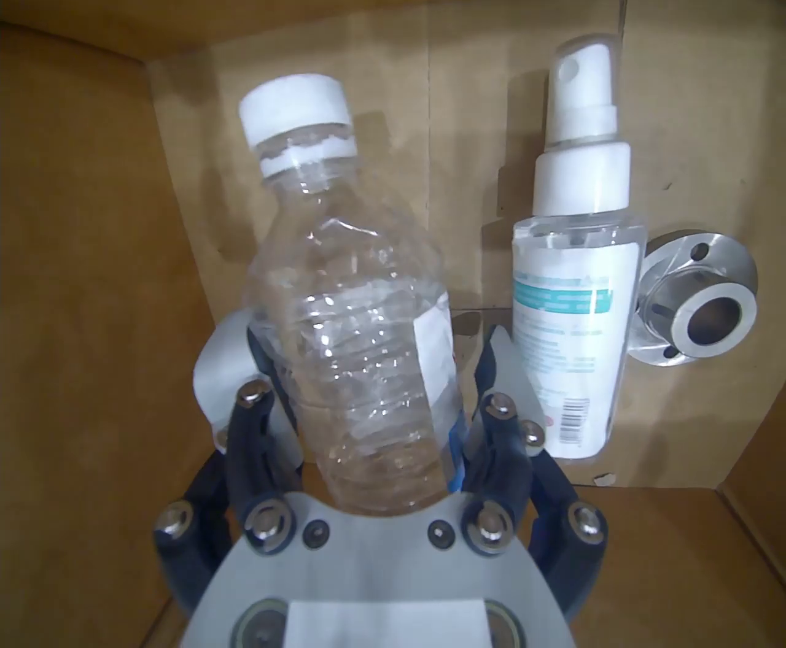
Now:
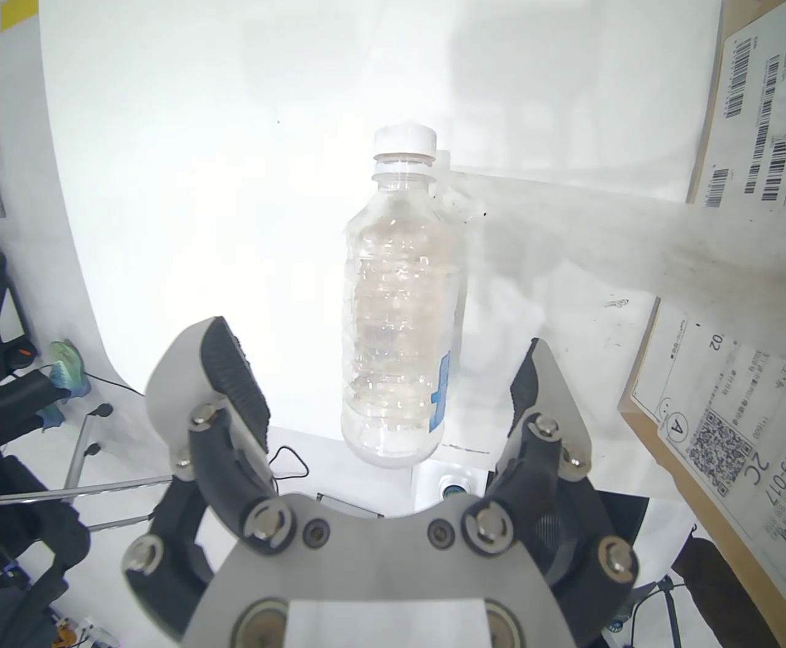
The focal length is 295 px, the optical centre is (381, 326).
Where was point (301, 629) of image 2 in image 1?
on the gripper
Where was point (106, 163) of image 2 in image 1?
out of view
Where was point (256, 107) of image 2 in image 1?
out of view
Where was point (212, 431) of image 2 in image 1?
on the gripper
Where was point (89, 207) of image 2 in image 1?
out of view
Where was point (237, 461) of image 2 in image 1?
on the gripper
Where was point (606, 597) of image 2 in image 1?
on the gripper
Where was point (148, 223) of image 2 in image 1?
out of view
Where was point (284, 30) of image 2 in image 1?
out of view
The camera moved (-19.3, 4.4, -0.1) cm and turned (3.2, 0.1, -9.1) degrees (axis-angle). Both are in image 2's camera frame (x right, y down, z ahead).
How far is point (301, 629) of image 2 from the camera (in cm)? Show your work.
Match in image 1: it moves with the camera, so can't triangulate
Depth: about 4.5 cm
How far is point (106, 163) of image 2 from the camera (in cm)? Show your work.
Match in image 1: out of view, so can't triangulate
Depth: about 21.1 cm
